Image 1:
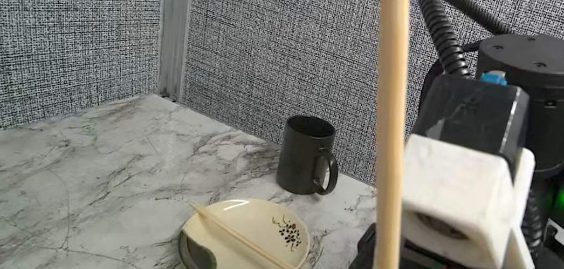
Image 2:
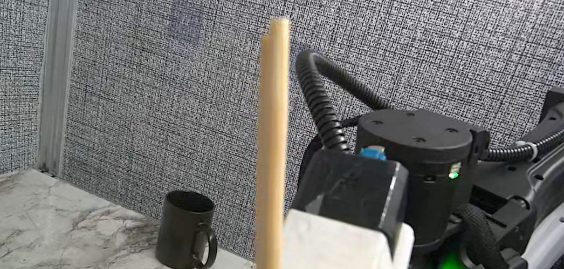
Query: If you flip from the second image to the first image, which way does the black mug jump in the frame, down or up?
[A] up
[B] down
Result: A
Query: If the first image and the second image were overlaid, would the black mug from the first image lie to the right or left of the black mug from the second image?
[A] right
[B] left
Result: A
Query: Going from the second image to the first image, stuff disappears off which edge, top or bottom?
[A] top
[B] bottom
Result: A
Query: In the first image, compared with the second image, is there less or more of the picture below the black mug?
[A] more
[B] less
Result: A
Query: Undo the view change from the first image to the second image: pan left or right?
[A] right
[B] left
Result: B
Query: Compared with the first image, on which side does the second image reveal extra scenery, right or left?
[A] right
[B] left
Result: A
